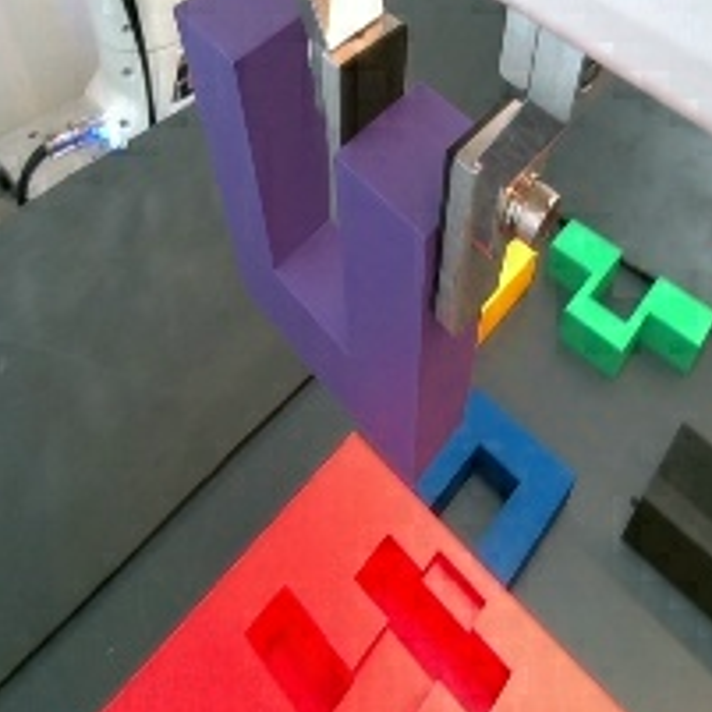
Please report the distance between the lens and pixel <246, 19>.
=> Roughly 16.8cm.
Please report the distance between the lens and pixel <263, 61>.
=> Roughly 16.6cm.
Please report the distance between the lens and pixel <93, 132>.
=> Roughly 58.7cm.
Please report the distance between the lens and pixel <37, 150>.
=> Roughly 60.1cm.
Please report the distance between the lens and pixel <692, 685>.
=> Roughly 37.8cm.
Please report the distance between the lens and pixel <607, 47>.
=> Roughly 7.2cm.
